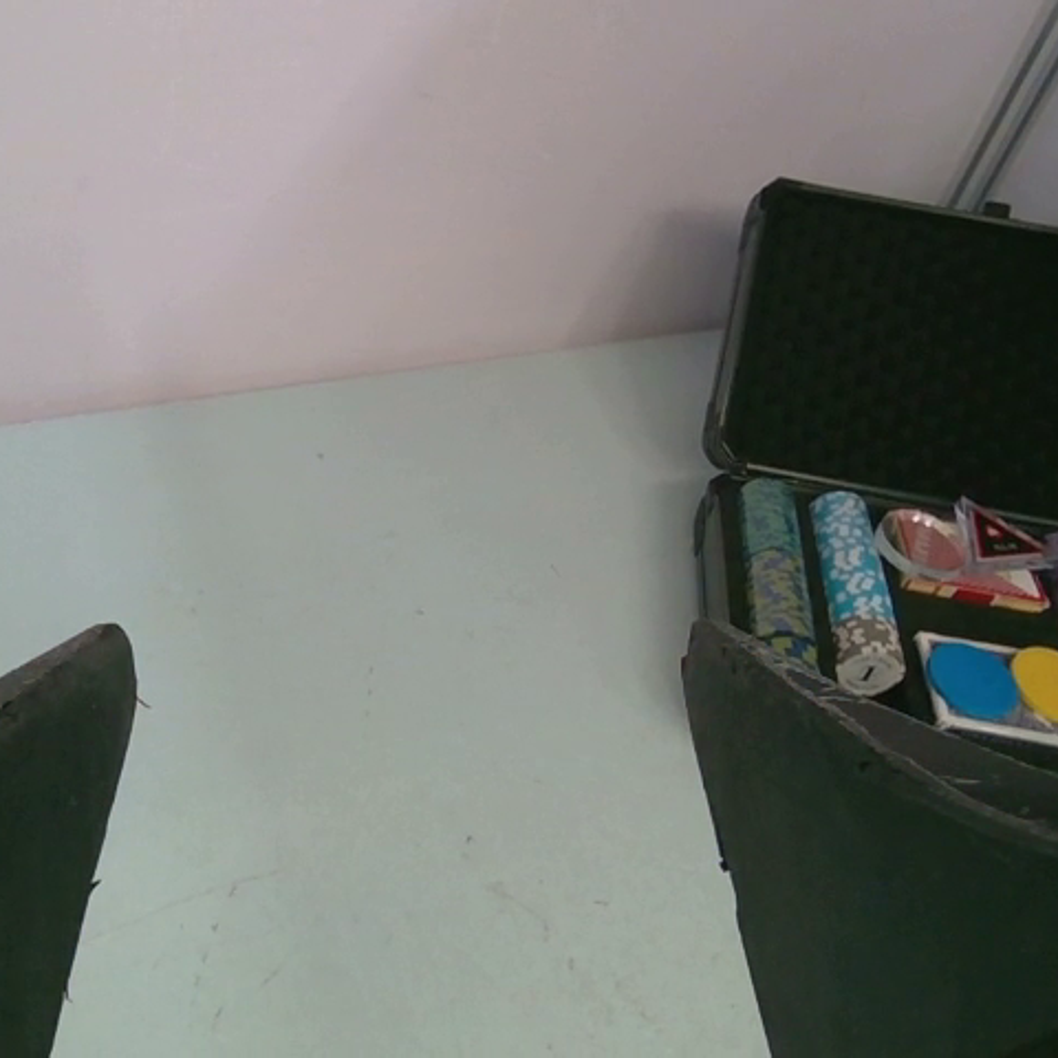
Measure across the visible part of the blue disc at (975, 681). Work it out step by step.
Physical span ~ 5.4 cm
Edge pixels: (926, 665), (1020, 697)
Span in the image = sqrt((1020 - 926)**2 + (697 - 665)**2) = 99 px
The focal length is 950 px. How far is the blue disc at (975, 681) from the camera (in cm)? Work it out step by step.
Depth = focal length * physical span / span in the image = 950 * 5.4 / 99 = 51.8 cm
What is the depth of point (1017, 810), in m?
0.075
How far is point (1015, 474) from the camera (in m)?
0.663
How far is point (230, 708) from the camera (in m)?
0.555
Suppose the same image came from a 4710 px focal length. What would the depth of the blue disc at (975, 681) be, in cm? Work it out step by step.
Depth = focal length * physical span / span in the image = 4710 * 5.4 / 99 = 256.9 cm
